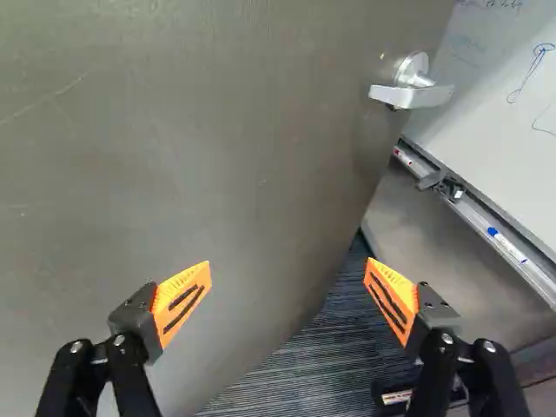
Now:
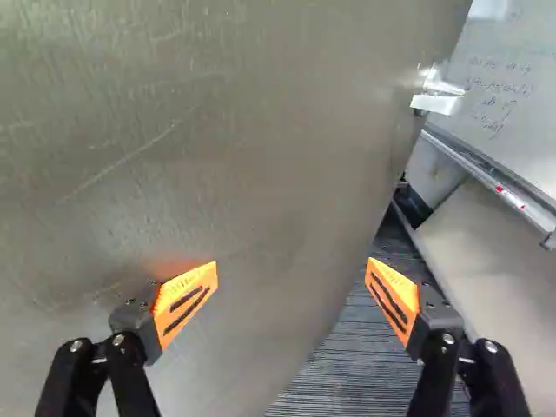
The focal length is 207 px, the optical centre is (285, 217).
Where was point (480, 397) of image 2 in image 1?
on the gripper
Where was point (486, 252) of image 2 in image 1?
[397, 207]
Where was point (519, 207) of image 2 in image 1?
[408, 164]
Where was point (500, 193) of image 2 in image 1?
[397, 155]
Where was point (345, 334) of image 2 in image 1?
hidden
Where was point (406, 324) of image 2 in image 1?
on the gripper
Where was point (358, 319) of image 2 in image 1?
hidden
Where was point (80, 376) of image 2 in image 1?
on the gripper
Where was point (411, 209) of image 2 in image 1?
hidden
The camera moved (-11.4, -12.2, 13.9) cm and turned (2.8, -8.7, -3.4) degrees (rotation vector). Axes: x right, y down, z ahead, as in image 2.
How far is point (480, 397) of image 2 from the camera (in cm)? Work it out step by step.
Same point in image 1: it moves with the camera, so can't triangulate
Estimated depth ~ 9.1 cm
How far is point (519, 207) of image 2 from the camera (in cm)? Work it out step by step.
Same point in image 1: (408, 164)
Lens distortion: too large to triangulate
Estimated depth ~ 66.9 cm
